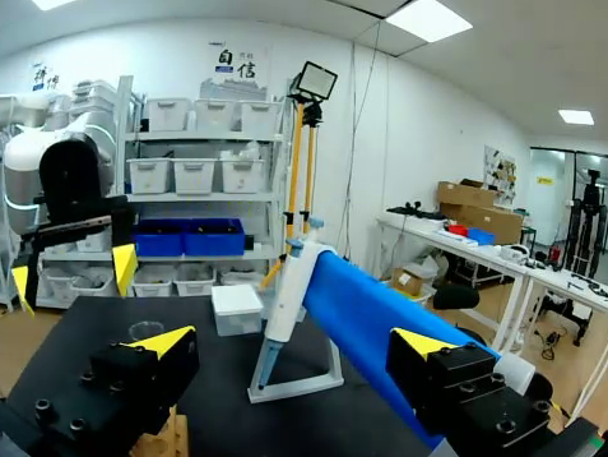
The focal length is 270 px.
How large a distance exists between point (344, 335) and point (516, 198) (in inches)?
215.46

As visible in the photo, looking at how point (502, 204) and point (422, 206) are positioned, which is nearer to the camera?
point (422, 206)

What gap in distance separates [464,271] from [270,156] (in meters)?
2.509

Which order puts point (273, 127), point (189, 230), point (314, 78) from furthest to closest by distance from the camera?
point (189, 230) > point (273, 127) > point (314, 78)

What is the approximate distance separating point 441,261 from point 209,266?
248.4 cm

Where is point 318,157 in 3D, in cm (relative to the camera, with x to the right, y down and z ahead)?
(13.4, -66.6, 247.3)

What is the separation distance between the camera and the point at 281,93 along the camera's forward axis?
224.1cm

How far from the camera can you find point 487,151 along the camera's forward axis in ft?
11.065

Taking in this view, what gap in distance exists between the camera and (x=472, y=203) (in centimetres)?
290.8

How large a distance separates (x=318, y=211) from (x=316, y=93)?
1.209 meters

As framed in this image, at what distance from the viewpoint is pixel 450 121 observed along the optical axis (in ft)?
9.871

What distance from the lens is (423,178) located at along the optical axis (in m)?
2.997

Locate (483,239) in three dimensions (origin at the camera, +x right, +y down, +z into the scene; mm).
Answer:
(1343, 69, 1684)

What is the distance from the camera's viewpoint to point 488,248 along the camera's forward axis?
62.98 inches

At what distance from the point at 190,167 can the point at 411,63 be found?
2824mm

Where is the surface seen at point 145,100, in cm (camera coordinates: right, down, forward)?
(-132.5, -110.3, 180.8)

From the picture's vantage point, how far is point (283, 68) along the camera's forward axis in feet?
7.202

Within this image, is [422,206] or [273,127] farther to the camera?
[422,206]

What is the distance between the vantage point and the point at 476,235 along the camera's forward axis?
1711 millimetres

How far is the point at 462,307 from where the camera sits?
4.197 ft

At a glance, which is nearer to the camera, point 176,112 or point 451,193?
point 176,112

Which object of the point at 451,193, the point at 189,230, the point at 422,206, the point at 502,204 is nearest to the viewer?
the point at 189,230

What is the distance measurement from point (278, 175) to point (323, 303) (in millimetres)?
2025
